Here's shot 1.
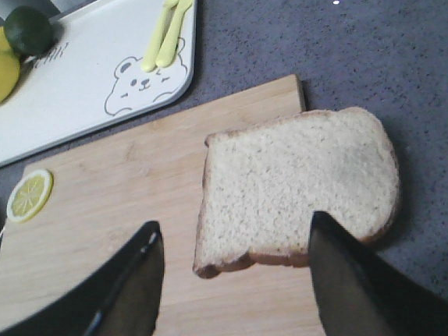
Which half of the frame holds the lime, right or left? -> left
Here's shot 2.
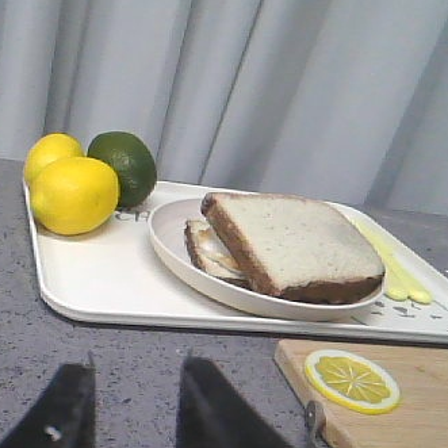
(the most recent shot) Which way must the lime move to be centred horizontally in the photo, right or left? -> right
